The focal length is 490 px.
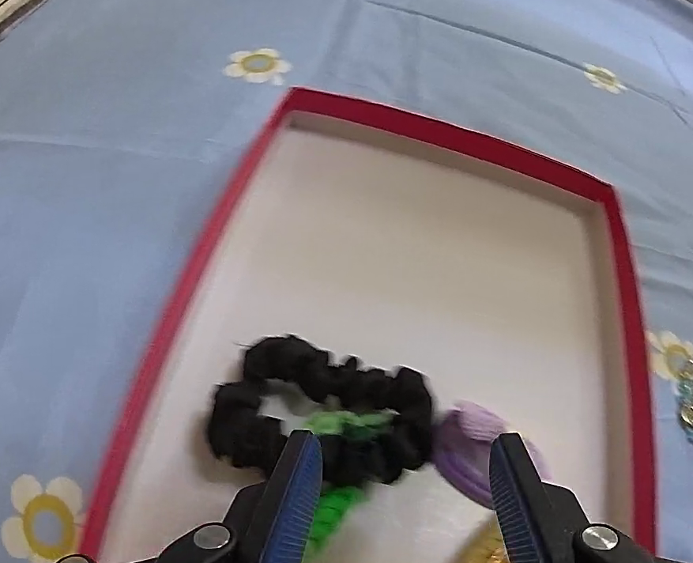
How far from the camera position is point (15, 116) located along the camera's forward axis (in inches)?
10.82

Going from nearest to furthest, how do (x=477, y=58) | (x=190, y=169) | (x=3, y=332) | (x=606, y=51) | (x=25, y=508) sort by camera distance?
(x=25, y=508) < (x=3, y=332) < (x=190, y=169) < (x=477, y=58) < (x=606, y=51)

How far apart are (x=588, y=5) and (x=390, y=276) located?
1.730 ft

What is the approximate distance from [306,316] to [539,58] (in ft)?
1.108

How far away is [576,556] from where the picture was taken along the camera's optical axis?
0.066m

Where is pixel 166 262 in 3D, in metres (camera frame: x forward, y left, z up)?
(0.226, 0.088, 0.010)

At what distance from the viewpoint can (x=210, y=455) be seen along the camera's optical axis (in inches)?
7.04

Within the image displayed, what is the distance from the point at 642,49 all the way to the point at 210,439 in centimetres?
60.7

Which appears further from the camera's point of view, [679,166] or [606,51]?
[606,51]

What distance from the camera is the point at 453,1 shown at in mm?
426

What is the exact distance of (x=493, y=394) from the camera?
0.694 ft

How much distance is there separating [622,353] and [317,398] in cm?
15.7

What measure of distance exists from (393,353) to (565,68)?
1.124 feet

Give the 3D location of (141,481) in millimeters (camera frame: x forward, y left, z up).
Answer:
(168, 82, -75)

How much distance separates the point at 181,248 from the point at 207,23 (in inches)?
9.12

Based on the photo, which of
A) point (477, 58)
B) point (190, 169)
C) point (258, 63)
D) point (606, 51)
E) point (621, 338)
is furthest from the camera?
point (606, 51)

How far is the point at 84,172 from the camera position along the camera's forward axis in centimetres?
25.3

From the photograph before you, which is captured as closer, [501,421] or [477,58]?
[501,421]

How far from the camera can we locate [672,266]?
27.9cm

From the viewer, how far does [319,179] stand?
0.271 m

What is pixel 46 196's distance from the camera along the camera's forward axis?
0.241 m

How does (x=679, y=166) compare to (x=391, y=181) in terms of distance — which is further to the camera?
(x=679, y=166)

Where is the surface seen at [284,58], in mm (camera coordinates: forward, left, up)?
(332, 49, 164)
